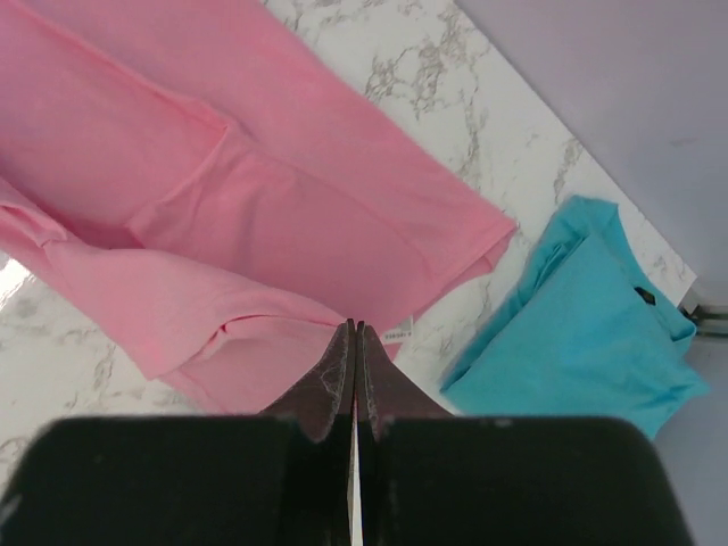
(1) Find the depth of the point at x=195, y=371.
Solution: 11.7 inches
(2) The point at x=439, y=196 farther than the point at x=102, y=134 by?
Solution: 2.6 inches
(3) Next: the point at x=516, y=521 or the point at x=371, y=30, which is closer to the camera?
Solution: the point at x=516, y=521
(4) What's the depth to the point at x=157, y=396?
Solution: 12.6 inches
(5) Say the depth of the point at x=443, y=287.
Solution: 15.1 inches
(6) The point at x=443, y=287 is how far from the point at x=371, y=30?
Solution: 9.0 inches
